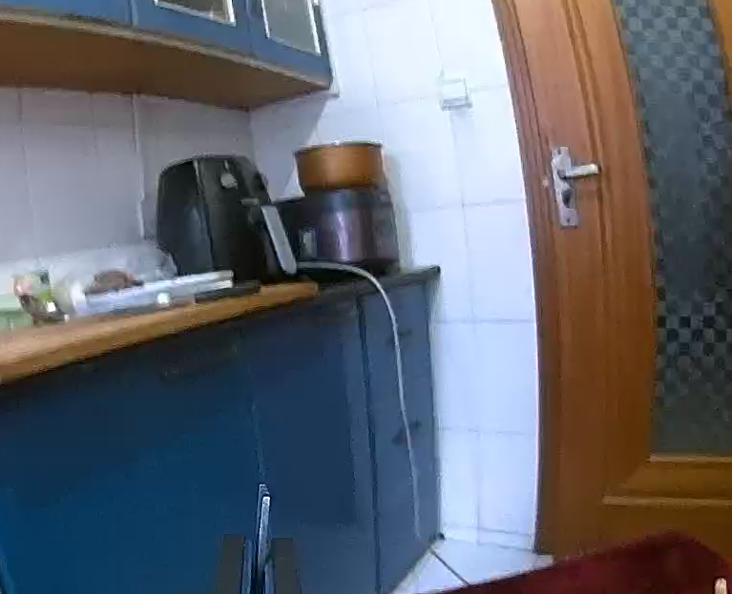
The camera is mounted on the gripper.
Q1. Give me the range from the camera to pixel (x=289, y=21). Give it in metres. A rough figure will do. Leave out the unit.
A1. 1.42

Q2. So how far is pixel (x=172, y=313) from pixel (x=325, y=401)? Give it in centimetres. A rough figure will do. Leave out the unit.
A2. 42

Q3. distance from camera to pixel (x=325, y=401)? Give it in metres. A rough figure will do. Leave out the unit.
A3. 1.08

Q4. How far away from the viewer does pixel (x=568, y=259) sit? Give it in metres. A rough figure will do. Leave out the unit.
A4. 1.31

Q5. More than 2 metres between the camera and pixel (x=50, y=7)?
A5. Nope.

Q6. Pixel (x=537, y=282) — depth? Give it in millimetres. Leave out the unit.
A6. 1398

